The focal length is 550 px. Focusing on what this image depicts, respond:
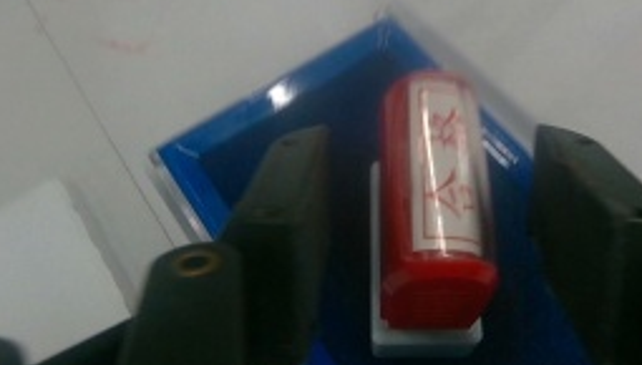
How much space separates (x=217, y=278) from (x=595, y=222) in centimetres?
5.1

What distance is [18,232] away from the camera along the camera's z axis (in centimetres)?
16.7

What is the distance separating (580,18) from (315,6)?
0.320ft

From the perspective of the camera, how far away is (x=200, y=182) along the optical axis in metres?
0.153

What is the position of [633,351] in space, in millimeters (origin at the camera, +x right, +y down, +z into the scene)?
(43, 23, 72)

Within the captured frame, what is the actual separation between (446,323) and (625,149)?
3.56 inches

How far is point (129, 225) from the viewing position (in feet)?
0.550

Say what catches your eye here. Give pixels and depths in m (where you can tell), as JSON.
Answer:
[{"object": "blue tray", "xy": [225, 152], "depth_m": 0.157}, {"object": "red stamp", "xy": [434, 200]}]

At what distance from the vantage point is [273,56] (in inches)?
7.51

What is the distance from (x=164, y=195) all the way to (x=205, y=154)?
23 millimetres

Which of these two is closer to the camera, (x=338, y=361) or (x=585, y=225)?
(x=585, y=225)

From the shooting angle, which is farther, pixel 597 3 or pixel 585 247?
pixel 597 3

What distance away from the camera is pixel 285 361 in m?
0.081

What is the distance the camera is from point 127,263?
16.2 cm

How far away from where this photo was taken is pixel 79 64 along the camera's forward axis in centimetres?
19.6

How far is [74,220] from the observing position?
16.7 centimetres

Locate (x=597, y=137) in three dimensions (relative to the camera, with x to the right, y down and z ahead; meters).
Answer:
(0.089, -0.014, 0.166)

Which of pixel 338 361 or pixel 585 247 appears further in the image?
pixel 338 361
